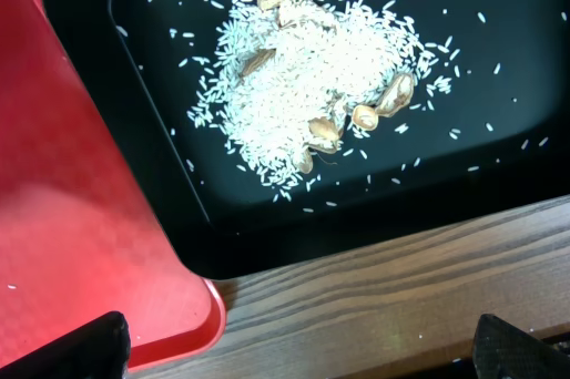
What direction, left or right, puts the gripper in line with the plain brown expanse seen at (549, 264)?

right

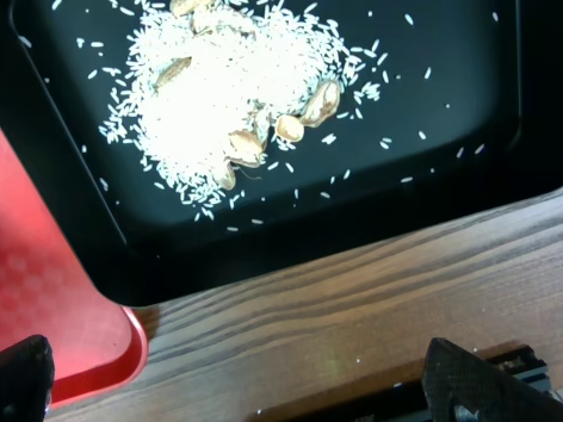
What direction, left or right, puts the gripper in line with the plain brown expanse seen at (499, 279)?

right

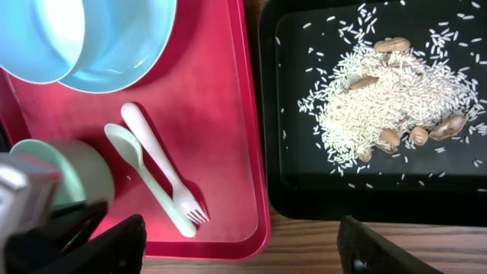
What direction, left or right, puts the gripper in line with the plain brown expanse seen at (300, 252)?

right

